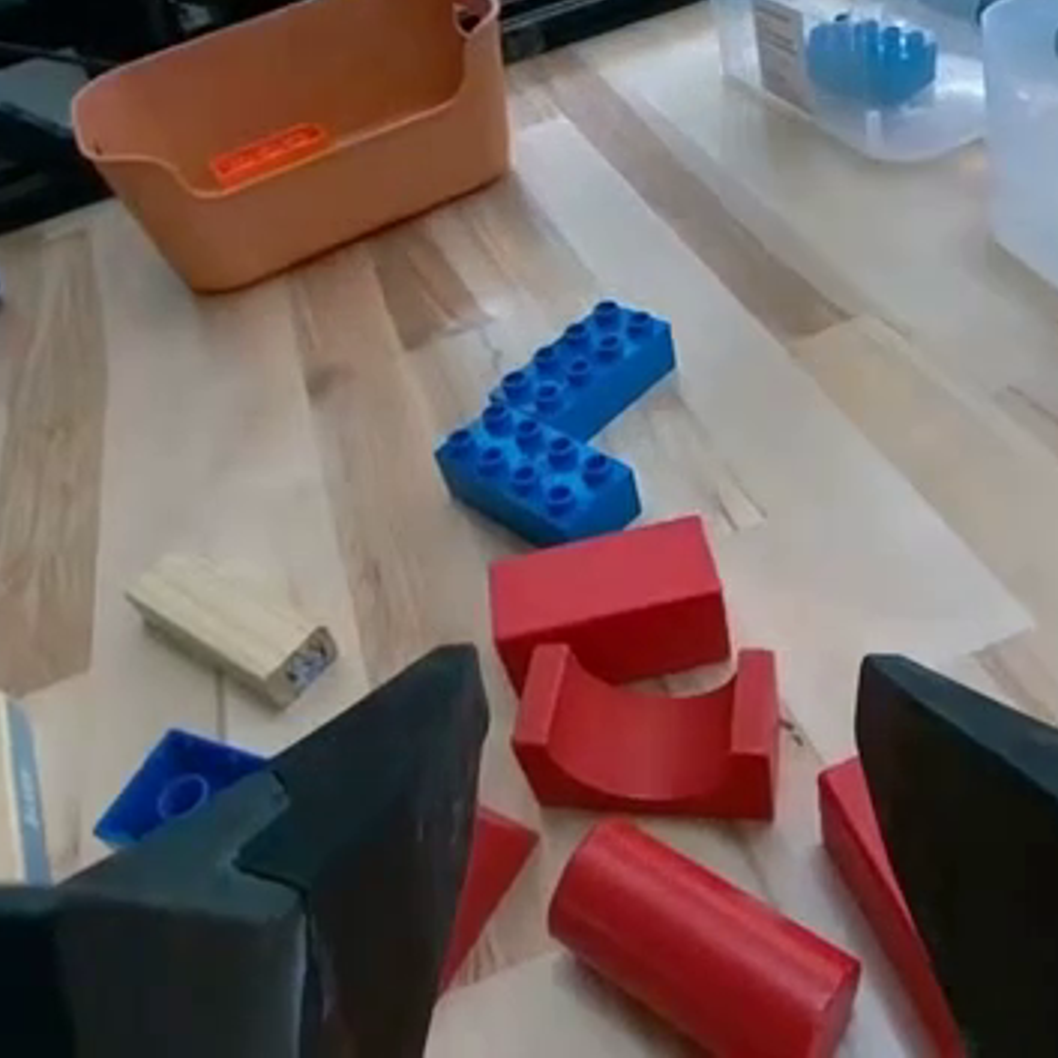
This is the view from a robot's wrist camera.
1. camera frame is x right, y down, z forward. where is the red cylinder, in inches?
(0.8, 3.2, 7.5)
